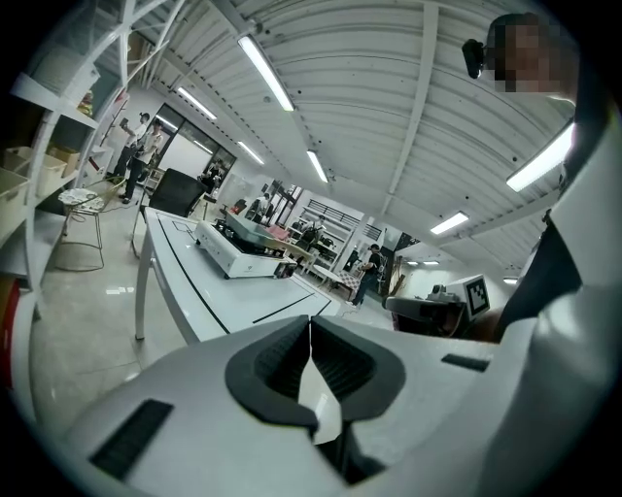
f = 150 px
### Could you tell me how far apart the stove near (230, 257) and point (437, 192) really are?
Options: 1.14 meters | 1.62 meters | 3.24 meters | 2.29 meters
3.24 meters

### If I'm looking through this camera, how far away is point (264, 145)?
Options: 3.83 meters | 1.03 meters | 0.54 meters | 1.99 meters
3.83 meters

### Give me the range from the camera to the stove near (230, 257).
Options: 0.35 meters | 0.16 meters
0.35 meters

